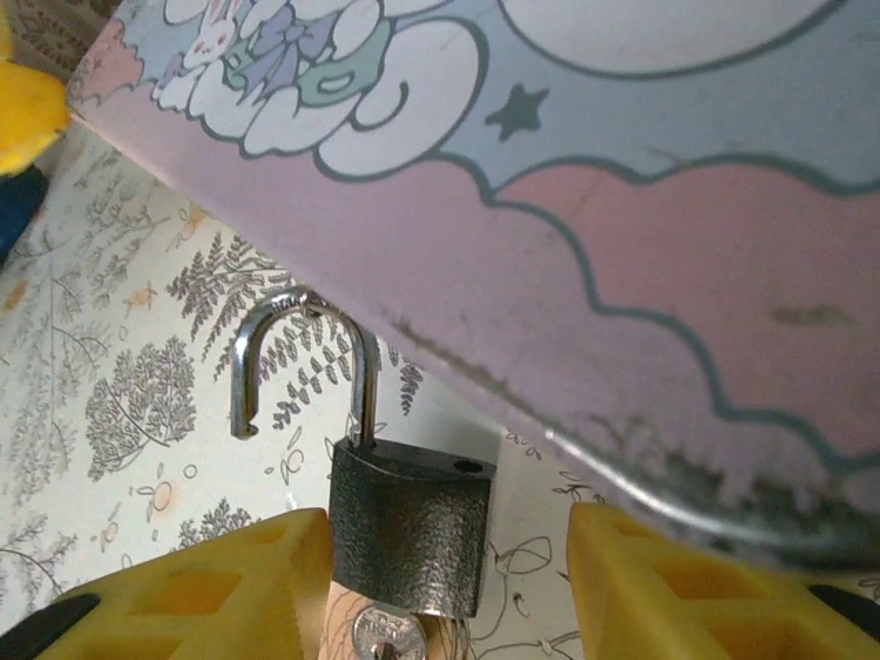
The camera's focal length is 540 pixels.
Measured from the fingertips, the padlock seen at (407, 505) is 0.01 m away.
